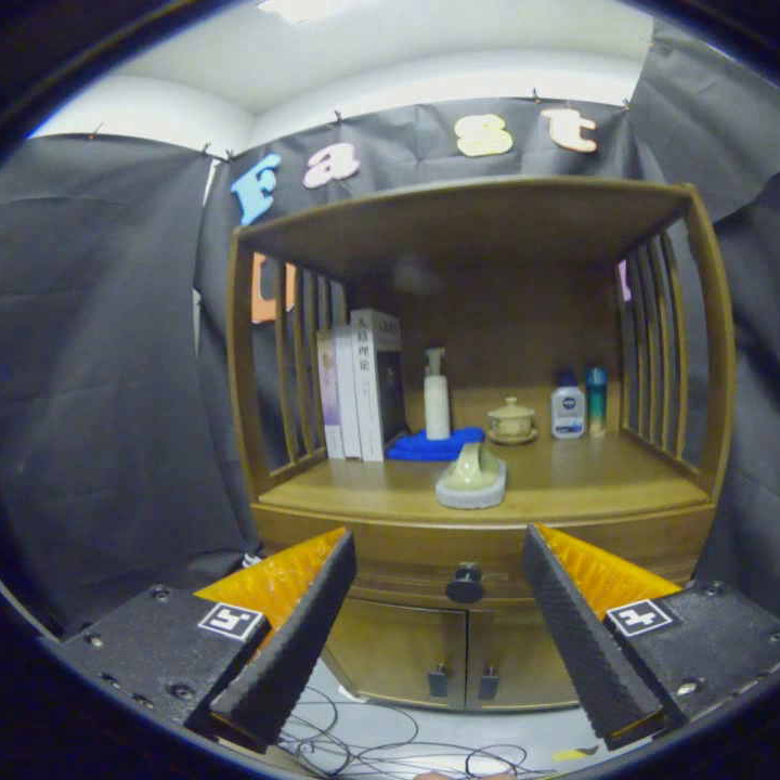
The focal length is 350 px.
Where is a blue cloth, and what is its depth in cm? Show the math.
Position in the image: (428, 449)
Edge pixels: (387, 449), (471, 443)
Apparent size = sqrt((471 - 387)^2 + (449 - 443)^2) = 84 px
Actual size ≈ 13.5 cm
Depth = focal length * actual size / apparent size = 350 * 13.5 / 84 = 56.2 cm
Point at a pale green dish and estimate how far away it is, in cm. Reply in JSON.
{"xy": [512, 424], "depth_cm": 58.1}
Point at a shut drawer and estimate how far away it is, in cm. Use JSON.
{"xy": [430, 580], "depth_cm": 32.3}
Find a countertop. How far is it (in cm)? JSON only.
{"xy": [593, 488], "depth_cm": 36.9}
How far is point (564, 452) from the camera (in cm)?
52.2
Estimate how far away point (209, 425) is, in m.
1.04
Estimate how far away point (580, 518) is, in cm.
30.7
